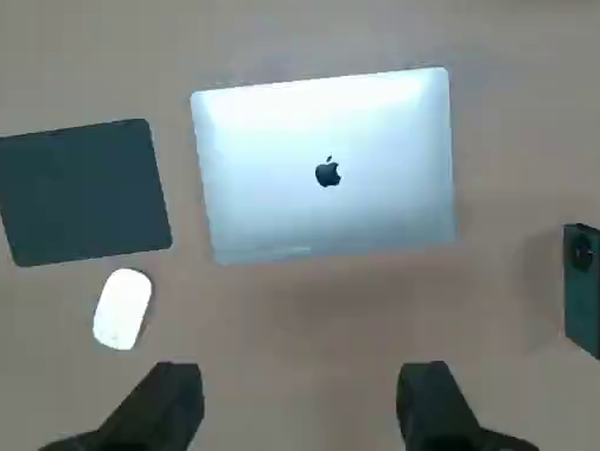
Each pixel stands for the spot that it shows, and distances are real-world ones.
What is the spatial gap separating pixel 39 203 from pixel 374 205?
41.9 centimetres

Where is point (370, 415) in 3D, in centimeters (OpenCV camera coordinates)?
(9.8, 26.4, 62.7)

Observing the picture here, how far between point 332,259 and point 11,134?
0.423 metres

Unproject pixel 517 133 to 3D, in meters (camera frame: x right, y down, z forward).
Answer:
(0.267, -0.113, 0.544)

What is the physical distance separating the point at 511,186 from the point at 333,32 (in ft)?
0.945

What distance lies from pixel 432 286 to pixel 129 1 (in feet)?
1.652

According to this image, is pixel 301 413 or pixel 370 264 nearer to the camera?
pixel 370 264

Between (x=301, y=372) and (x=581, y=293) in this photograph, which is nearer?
(x=581, y=293)

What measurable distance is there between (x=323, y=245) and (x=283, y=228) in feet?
0.175

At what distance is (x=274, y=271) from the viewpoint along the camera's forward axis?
59.6 centimetres

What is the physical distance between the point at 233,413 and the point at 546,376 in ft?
1.424

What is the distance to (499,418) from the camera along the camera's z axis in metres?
0.617

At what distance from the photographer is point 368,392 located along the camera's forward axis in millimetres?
621

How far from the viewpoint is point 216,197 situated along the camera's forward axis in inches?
22.60

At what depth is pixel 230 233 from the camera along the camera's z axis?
58.2 centimetres

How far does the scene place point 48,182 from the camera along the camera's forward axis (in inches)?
23.28

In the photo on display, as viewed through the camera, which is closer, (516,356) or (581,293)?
(581,293)

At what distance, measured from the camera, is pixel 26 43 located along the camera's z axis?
0.562m

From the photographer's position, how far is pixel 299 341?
2.009 feet

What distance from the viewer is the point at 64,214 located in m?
0.598

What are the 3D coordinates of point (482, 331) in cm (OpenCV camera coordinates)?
(24.3, 14.2, 59.5)
